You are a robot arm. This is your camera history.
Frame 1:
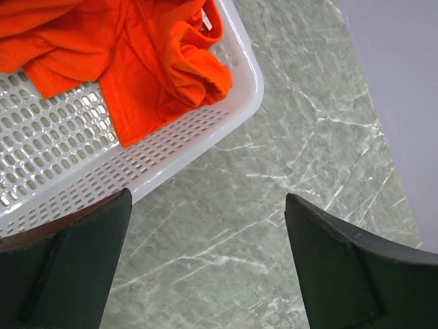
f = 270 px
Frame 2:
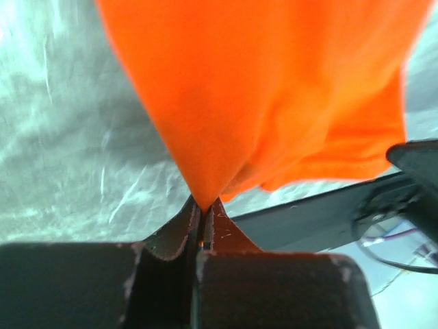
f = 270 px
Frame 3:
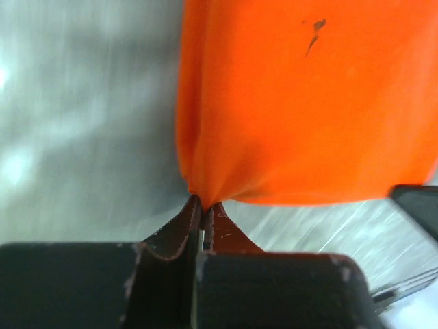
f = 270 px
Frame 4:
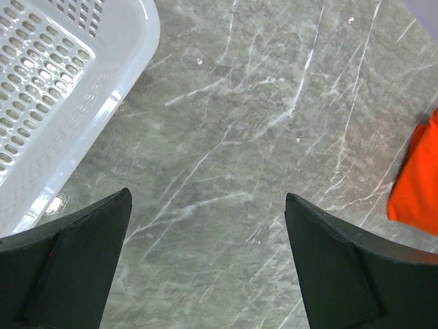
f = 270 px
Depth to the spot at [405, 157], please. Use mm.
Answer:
492 millimeters.
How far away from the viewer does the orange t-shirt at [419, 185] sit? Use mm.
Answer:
447 millimeters.
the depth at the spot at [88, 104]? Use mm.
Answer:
207 millimeters.
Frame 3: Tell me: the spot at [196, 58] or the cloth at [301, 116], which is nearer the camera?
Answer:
The spot at [196, 58].
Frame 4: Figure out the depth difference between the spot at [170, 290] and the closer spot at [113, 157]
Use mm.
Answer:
48 millimeters.
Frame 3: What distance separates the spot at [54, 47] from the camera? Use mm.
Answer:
88 millimeters.
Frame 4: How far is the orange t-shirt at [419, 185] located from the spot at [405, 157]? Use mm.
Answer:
66 millimeters.
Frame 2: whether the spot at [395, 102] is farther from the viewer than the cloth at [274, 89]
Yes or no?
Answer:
Yes.
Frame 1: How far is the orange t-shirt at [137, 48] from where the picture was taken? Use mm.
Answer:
303 millimeters.
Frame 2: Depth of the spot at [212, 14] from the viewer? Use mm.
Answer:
118 millimeters.
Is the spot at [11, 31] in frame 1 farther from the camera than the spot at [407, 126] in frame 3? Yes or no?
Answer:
Yes.
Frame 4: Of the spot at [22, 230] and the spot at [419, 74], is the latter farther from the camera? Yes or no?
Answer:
Yes.
